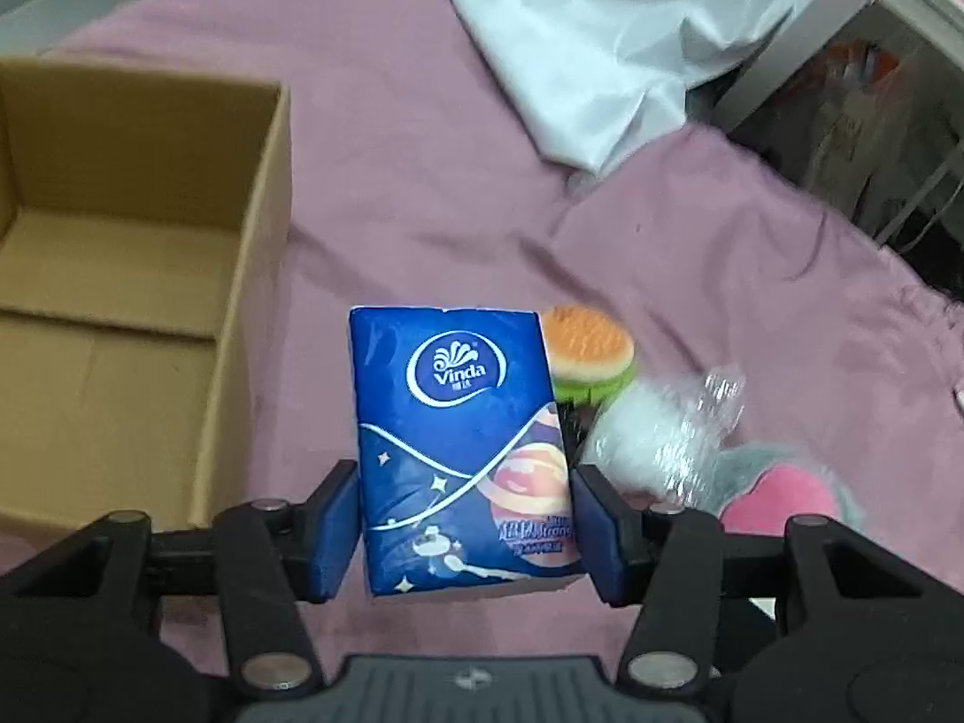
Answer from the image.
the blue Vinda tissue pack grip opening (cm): 4
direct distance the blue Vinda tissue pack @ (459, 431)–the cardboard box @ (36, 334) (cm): 22
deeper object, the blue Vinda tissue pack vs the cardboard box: cardboard box
